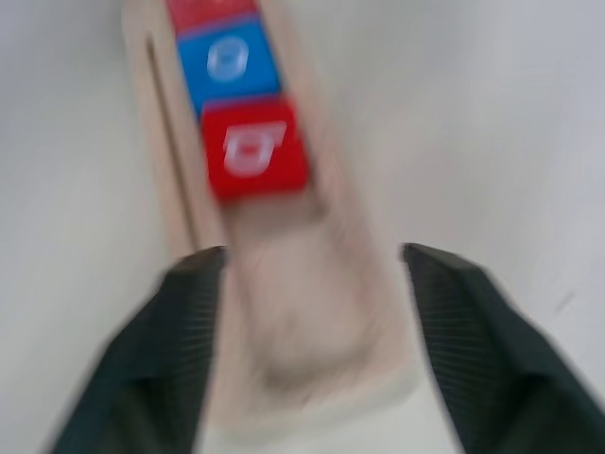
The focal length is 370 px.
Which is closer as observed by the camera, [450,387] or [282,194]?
[450,387]

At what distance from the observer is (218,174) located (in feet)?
0.38

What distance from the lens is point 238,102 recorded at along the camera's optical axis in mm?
123

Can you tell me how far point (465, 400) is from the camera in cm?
6.9

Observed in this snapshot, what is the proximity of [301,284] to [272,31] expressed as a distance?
0.315 ft

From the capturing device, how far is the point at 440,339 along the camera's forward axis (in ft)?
0.26

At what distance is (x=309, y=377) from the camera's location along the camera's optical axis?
0.11m

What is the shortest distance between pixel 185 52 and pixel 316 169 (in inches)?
2.45

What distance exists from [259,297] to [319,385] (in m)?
0.03

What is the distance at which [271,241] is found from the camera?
123mm

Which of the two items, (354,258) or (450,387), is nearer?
(450,387)

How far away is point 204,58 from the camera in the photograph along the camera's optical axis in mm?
129

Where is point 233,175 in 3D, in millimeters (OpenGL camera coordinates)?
(-20, 16, -117)

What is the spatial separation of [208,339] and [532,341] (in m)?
0.06

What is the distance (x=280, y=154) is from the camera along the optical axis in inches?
4.62

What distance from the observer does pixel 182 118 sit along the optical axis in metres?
0.13

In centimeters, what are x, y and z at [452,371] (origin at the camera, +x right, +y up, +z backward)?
(3.1, -2.9, -7.3)

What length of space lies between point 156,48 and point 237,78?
40mm

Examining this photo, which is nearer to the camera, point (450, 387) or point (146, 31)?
point (450, 387)

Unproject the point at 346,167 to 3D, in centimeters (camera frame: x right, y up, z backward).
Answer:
(1.7, 2.0, -12.8)

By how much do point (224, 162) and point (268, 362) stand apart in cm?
6.2
